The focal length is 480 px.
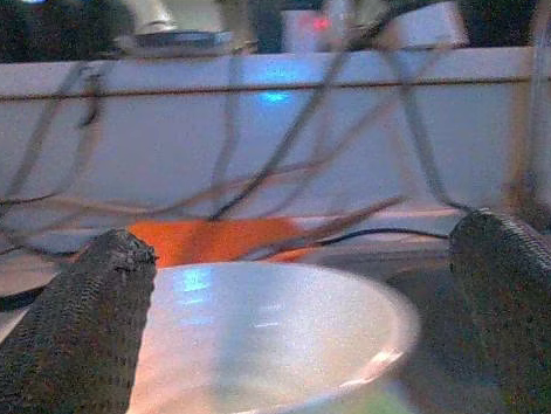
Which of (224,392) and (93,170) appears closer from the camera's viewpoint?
(224,392)

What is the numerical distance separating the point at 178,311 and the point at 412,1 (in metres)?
0.466

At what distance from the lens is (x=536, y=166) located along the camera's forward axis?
557 mm

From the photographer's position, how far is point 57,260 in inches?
20.86

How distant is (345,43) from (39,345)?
1.782 feet

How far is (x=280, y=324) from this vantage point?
0.249m

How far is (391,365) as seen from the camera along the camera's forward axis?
16.2cm

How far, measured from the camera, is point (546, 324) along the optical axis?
70 millimetres

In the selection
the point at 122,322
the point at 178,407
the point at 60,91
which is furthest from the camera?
the point at 60,91

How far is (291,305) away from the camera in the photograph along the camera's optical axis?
252 mm

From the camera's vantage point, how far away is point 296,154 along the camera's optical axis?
1.850 ft

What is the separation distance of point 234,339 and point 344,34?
42.2 centimetres

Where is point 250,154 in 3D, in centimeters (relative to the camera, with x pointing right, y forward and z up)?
(-2.9, 55.3, 6.1)

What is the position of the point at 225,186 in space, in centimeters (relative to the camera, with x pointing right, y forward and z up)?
(-6.0, 55.7, 2.4)

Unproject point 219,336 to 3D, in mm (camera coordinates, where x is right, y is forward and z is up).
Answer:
(-31, 254, -70)

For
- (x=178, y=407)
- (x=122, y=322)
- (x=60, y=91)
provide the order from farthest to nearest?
(x=60, y=91), (x=178, y=407), (x=122, y=322)

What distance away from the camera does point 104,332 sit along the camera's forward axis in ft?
0.242

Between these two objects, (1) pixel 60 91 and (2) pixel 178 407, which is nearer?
(2) pixel 178 407

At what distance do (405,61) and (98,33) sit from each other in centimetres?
36.5

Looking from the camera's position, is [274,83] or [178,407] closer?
[178,407]

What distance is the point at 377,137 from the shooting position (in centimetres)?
57.0

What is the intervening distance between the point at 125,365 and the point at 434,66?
0.542 m

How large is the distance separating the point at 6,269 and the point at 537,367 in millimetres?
570
